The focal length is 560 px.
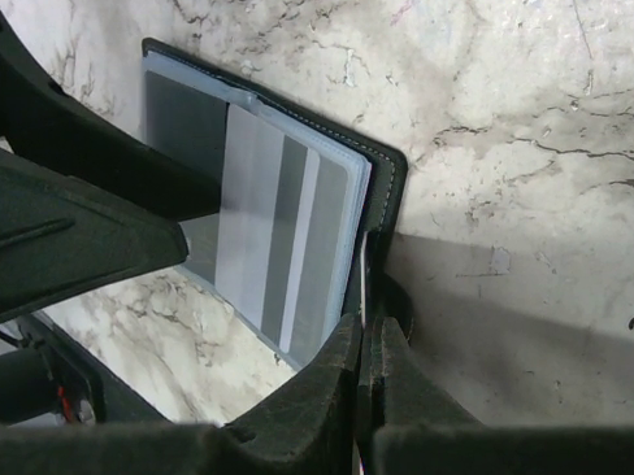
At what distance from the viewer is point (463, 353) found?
0.17 metres

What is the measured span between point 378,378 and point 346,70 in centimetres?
11.8

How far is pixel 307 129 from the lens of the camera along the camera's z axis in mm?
198

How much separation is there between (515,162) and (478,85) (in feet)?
0.08

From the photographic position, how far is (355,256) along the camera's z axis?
0.19m

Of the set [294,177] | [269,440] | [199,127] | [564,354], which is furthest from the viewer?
[199,127]

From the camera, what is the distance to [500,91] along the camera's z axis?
0.467ft

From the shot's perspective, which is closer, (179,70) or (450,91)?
(450,91)

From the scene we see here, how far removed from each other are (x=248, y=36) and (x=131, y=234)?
8.8 centimetres

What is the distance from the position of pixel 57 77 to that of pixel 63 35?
3.3cm

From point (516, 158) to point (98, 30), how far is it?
0.27m

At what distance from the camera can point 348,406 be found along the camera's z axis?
3.65 inches

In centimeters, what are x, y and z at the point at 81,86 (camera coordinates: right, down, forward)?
(-14.0, -9.1, 36.5)

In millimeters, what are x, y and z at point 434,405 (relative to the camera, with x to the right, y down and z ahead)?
(18, 26, 83)

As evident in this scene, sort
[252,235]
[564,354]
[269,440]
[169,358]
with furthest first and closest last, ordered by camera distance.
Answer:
[169,358] → [252,235] → [564,354] → [269,440]

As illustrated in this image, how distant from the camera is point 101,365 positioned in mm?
459

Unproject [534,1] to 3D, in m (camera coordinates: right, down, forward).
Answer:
(0.052, -0.057, 0.131)

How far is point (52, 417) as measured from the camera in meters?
0.55

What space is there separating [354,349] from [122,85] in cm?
25.3

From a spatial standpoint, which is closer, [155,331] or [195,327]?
[195,327]

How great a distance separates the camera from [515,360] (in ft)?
0.51

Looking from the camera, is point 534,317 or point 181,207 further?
point 181,207

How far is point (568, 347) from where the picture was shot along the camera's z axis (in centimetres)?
14.0
